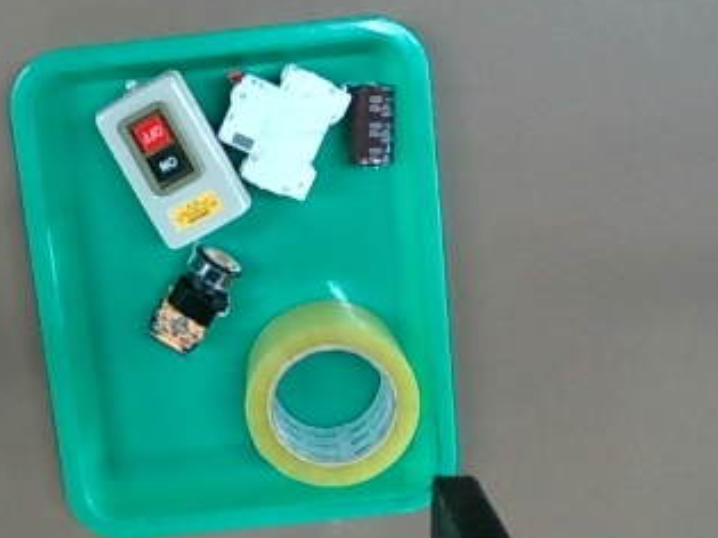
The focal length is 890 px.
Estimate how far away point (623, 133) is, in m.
0.585
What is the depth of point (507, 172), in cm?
58.9
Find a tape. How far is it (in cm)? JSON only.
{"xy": [338, 454], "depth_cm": 57.8}
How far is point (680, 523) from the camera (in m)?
0.630
